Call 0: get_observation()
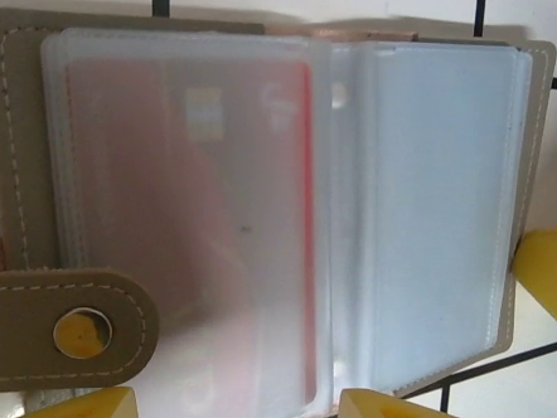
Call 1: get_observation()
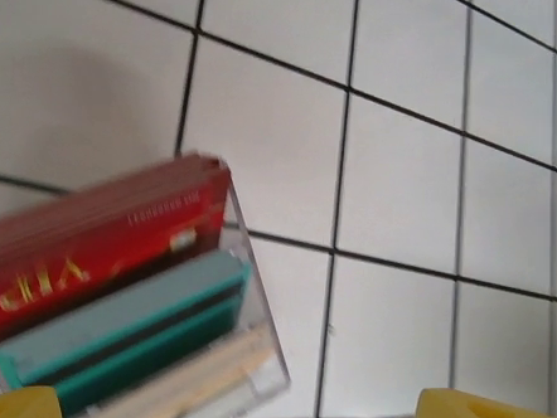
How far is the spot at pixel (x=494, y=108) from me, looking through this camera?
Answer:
Roughly 37.7 cm.
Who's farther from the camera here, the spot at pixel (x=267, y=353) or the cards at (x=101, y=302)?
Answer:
The spot at pixel (x=267, y=353), I'd say.
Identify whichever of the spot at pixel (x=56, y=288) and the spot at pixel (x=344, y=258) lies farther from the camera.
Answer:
The farther one is the spot at pixel (x=344, y=258).
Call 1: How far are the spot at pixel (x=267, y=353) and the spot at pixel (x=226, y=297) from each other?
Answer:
Somewhere around 3.1 cm.
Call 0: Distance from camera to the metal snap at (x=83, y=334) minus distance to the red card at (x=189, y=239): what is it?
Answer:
Just about -2.8 cm.
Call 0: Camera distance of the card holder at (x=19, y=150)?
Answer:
Estimated at 8.7 cm.
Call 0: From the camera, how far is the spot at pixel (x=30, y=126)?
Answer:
Looks like 8.8 cm.
